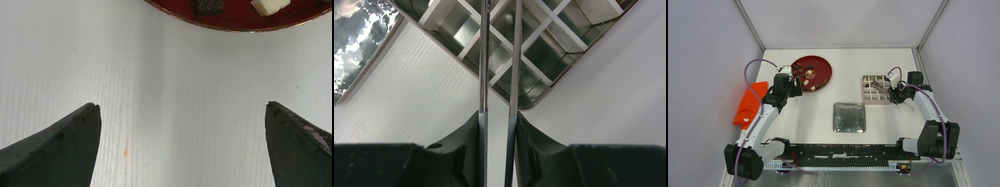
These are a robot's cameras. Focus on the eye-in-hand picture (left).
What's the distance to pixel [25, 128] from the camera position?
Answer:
11.7 in.
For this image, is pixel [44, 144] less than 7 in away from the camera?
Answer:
Yep.
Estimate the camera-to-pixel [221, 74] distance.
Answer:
11.6 in.
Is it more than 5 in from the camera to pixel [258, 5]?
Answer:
Yep.
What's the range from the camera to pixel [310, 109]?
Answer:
11.7 in.
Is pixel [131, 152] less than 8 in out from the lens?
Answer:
Nope.
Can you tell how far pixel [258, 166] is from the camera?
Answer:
11.8 in.
